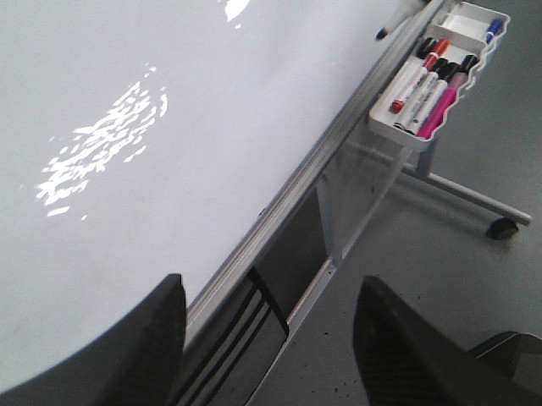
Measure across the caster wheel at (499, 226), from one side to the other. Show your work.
Real size ≈ 5.4 cm
Edges: (496, 220), (505, 238)
Apparent size = √((505 - 496)² + (238 - 220)²) = 20 px
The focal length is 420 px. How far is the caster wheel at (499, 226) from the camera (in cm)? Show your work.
Depth = focal length × real size / apparent size = 420 × 5.4 / 20 = 113.4 cm
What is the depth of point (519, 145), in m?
1.288
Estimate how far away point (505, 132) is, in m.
1.318
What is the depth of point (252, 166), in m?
0.319
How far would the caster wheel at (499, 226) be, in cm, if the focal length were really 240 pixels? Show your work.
Depth = focal length × real size / apparent size = 240 × 5.4 / 20 = 64.8 cm
